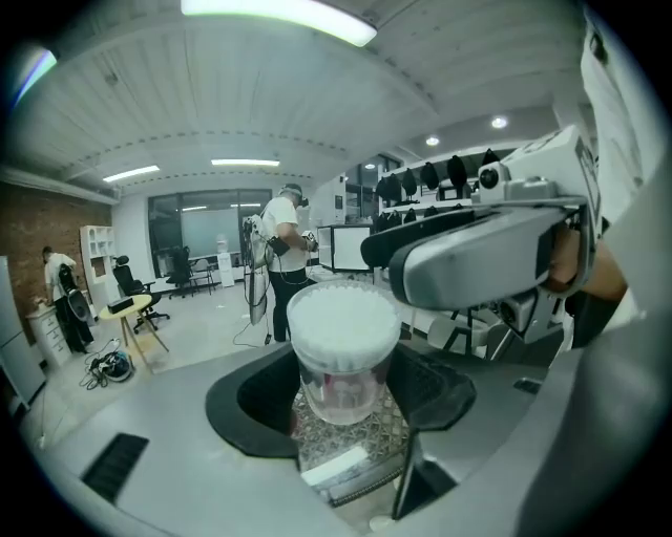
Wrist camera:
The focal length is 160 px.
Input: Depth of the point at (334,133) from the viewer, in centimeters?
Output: 221.3
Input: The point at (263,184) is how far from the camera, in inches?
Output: 153.2
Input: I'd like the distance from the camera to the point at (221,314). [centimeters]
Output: 218.6
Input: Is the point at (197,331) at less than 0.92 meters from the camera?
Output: No
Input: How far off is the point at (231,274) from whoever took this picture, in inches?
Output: 138.3
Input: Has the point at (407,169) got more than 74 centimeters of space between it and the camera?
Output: Yes
